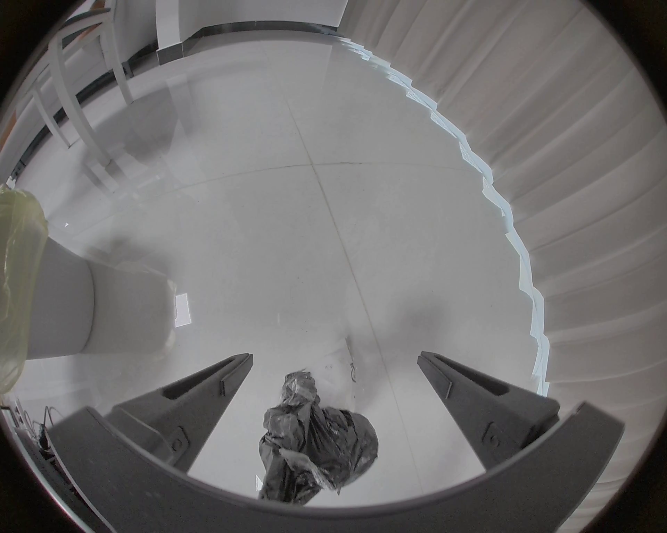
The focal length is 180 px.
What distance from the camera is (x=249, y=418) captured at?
19.1 cm

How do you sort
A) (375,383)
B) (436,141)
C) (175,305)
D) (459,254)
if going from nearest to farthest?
(175,305)
(375,383)
(459,254)
(436,141)

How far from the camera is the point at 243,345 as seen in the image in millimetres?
219

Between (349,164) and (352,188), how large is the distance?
68 mm

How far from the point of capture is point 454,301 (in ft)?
1.104

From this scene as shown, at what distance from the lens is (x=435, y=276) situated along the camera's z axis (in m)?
0.337

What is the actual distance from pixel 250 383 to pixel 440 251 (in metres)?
0.428

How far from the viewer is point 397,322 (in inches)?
11.32

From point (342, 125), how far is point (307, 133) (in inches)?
4.37

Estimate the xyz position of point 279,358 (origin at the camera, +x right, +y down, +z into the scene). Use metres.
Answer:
(-0.074, 0.125, 0.227)

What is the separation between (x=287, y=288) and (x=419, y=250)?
26.3 cm

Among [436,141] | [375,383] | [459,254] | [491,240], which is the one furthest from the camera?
[436,141]

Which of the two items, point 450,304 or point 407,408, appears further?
point 450,304

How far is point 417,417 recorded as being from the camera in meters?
0.250

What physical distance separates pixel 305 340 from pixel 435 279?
0.903 ft

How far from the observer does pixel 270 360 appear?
223 mm

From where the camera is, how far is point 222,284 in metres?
0.232

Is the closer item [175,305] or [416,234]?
[175,305]

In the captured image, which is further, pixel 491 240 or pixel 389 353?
pixel 491 240

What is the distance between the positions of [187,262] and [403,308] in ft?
1.169

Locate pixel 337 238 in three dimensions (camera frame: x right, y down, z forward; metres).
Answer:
(0.007, -0.047, 0.299)

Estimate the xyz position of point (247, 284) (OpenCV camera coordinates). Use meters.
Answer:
(-0.123, 0.024, 0.242)

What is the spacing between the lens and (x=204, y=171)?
26.5cm
